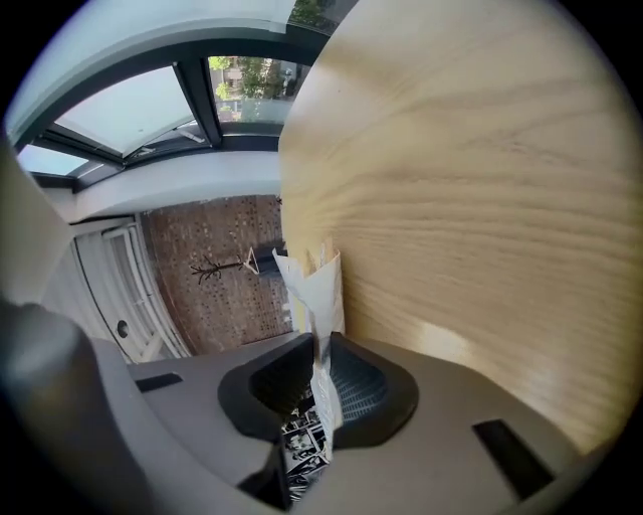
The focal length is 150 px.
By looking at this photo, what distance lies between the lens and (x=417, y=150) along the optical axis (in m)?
0.070

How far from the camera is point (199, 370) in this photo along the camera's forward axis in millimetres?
2432

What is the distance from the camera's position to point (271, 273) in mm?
2374

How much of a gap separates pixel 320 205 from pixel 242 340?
3617 millimetres

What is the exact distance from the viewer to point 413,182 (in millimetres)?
79

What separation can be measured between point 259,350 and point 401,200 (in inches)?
136.96

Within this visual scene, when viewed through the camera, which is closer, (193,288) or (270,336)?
(193,288)

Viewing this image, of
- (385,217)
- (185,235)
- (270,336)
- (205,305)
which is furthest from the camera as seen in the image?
(270,336)

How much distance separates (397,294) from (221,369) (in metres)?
4.415

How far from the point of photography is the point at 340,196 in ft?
0.502

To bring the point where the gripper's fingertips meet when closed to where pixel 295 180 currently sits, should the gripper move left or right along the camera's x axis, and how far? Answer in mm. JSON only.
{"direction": "left", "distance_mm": 46}

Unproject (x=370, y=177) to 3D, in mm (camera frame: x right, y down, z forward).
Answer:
(38, -66, 110)

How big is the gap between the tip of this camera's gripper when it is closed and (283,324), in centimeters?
346.8

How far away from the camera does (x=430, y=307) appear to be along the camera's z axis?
0.083m

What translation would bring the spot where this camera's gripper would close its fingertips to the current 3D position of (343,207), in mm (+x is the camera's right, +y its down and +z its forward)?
(28, -107, 45)

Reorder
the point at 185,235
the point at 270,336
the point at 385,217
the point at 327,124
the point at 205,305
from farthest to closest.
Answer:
the point at 270,336, the point at 205,305, the point at 185,235, the point at 327,124, the point at 385,217

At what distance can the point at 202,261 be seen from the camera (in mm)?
2132

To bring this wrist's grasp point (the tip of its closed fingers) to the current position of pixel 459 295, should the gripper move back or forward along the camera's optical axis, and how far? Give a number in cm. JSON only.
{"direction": "back", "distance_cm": 4.1}

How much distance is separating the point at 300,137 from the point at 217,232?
8.407ft

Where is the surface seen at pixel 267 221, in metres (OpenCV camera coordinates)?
(-0.952, -0.646, 2.477)

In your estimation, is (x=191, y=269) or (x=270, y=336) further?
(x=270, y=336)

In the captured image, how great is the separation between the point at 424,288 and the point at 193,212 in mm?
2868

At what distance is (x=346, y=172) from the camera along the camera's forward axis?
0.136 m

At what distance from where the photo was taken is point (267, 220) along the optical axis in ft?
8.118

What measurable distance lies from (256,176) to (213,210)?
4.763 ft

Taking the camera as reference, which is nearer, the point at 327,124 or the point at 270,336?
the point at 327,124

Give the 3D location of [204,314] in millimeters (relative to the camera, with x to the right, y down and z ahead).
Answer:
(-2229, 1032, 2329)
